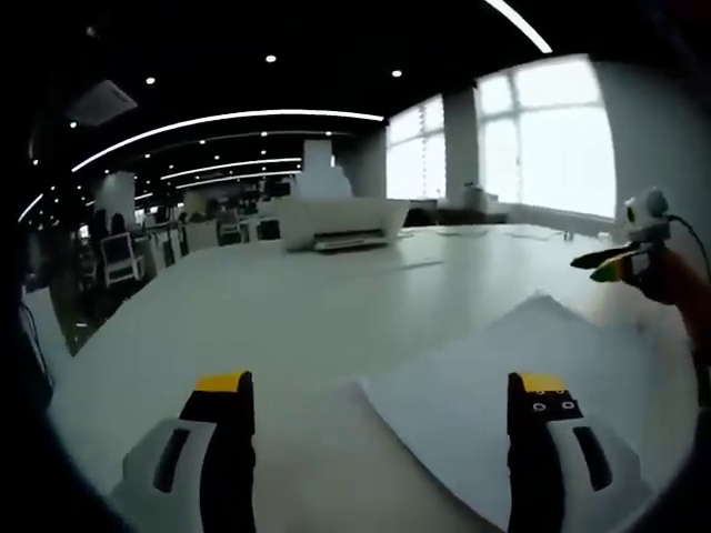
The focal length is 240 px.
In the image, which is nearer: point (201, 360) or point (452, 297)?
point (201, 360)

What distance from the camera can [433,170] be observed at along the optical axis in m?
3.495

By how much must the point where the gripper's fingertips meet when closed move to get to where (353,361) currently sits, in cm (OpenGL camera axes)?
(-1.7, -3.4, -7.6)

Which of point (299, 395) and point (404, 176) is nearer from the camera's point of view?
point (299, 395)

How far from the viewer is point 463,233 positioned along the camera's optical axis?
0.991m

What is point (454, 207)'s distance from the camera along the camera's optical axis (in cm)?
253.8

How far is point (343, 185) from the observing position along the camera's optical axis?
3.112ft

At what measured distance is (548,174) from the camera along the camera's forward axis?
1.837 m

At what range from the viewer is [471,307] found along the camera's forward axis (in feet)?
0.985

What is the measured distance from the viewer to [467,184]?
2364 millimetres

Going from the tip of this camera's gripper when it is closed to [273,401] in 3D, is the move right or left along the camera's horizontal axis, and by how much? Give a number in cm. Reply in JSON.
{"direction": "left", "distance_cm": 7.4}

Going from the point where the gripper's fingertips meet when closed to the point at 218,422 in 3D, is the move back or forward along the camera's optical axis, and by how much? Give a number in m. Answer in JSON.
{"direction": "back", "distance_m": 0.069}

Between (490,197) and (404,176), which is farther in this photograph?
(404,176)

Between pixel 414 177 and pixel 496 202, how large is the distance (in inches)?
78.62

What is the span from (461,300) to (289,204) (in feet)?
1.661

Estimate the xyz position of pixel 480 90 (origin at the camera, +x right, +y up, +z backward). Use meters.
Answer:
(1.412, 2.382, -2.246)

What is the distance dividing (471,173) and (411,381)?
3155 millimetres

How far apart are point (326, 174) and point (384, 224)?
37.0cm

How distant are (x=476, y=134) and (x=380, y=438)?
329.0 cm

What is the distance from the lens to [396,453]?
10.8cm

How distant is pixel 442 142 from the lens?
10.444ft

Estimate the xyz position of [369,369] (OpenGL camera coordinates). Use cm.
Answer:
(-0.5, -8.7, -18.9)

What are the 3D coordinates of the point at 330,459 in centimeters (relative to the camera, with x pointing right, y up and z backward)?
(-2.6, -11.3, -10.2)

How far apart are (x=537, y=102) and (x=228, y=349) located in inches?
122.58

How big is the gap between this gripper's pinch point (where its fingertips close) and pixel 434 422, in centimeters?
6.9

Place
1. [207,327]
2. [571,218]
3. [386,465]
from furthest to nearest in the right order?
[571,218], [207,327], [386,465]

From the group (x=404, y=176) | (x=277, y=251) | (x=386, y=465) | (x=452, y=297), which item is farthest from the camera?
(x=404, y=176)
